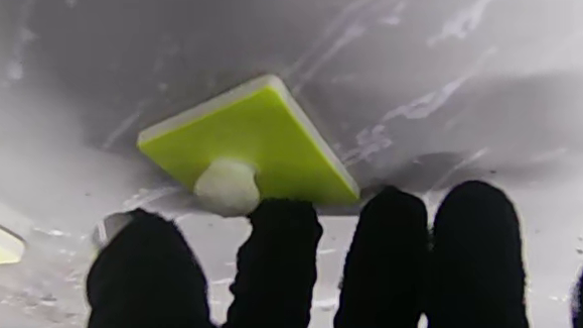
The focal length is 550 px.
The distance from the camera to the surface at (240, 21) is 9.3 cm.
From the look of it, the surface at (544, 162) is 12.0 cm from the camera.
The distance from the camera to the surface at (111, 134) exceeds that to the surface at (349, 76) by 2.1 cm.
The distance from the camera to the surface at (322, 107) is 10.9 cm.
The camera's distance to the surface at (453, 109) comes out to 10.7 cm.
The camera's distance to the surface at (21, 6) comes out to 9.3 cm.
